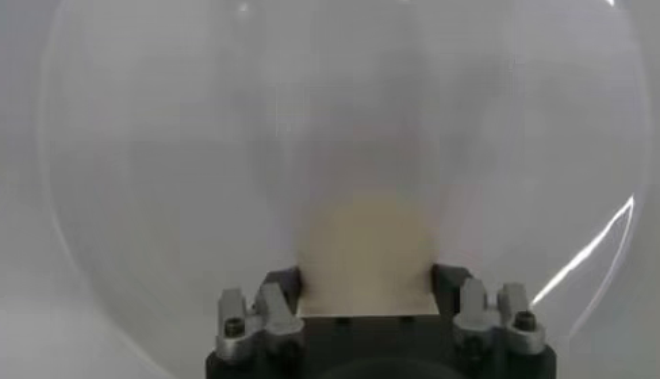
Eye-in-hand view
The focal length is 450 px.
Operator: How far is the spot seen at (192, 127) away from the surface at (116, 356) in cm? A rough figure will do. Say it as you would aloud.
Robot: thirteen centimetres
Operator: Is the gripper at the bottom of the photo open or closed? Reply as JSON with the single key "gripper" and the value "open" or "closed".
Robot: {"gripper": "open"}
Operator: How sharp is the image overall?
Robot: Soft and blurry
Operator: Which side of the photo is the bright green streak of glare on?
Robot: The right, but it's white, not green
Operator: The spot seen at (192, 127) — depth in cm? A rough figure will do. Say it as you would aloud.
Robot: twenty-four centimetres
Operator: How much distance separates the camera from the surface at (315, 72) in cm? A rough figure will do. Say it as you would aloud.
Robot: twenty-five centimetres
Operator: Depth reading at the surface at (276, 122) in cm? A rough figure will do. Say it as you would aloud.
Robot: twenty-five centimetres
